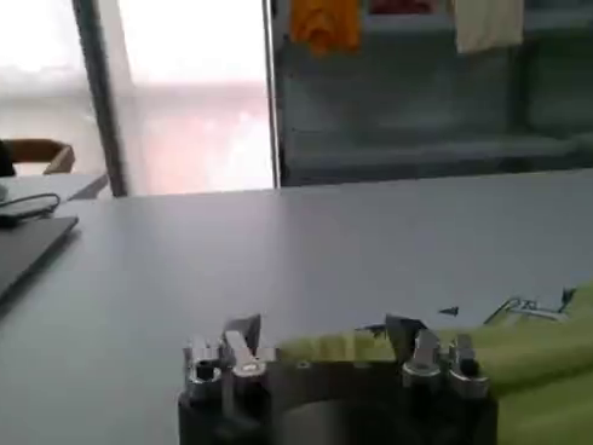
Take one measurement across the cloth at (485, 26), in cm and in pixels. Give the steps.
Real span ≈ 18.8 cm
Edge pixels: (456, 26), (522, 26)
Span in the image = 522 − 456 = 66 px
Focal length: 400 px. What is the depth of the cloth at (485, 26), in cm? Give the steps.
Distance from the camera = focal length × real span ÷ span in the image = 400 × 18.8 ÷ 66 = 113.9 cm
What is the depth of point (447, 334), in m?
0.270
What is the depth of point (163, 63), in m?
1.592
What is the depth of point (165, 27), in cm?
154.5
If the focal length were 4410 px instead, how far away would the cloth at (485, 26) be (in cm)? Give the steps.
Distance from the camera = focal length × real span ÷ span in the image = 4410 × 18.8 ÷ 66 = 1256.2 cm
